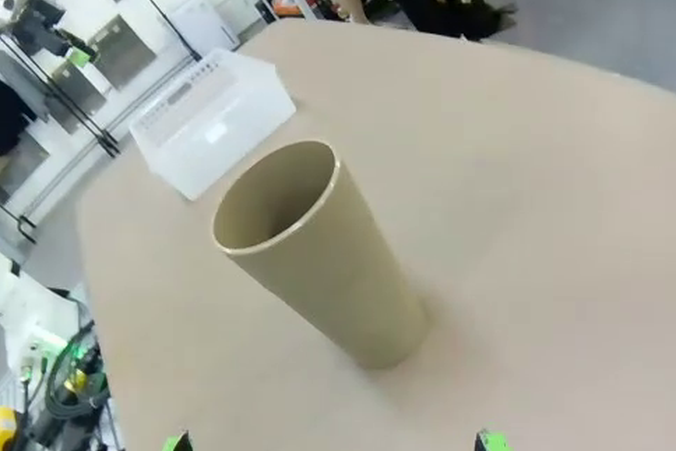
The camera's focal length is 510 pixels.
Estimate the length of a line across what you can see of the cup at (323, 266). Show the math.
Real size ≈ 7.1 cm
Opposite edges: (290, 306), (370, 211)
Apparent size = √((370 - 290)² + (306 - 211)²) = 124 px
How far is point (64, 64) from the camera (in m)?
3.17
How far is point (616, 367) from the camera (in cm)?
27.9
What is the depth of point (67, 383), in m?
0.79
